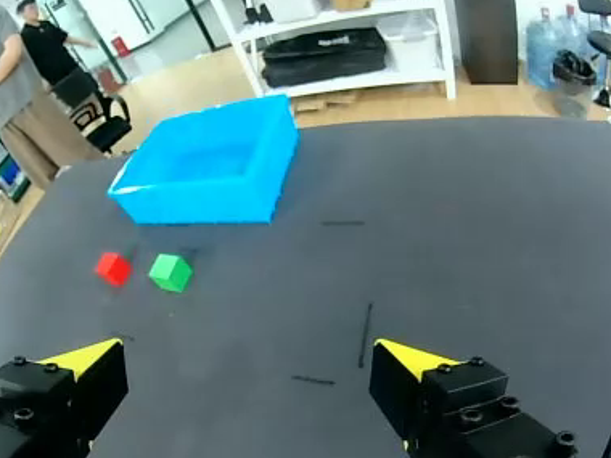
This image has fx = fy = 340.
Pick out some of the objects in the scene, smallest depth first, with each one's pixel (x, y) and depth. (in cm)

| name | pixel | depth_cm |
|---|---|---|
| green cube | [169, 272] | 35.5 |
| red cube | [113, 267] | 40.3 |
| blue plastic bin | [230, 163] | 49.4 |
| clear plastic storage box | [412, 40] | 138.3 |
| white metal shelf | [389, 76] | 157.4 |
| black bag | [314, 57] | 170.9 |

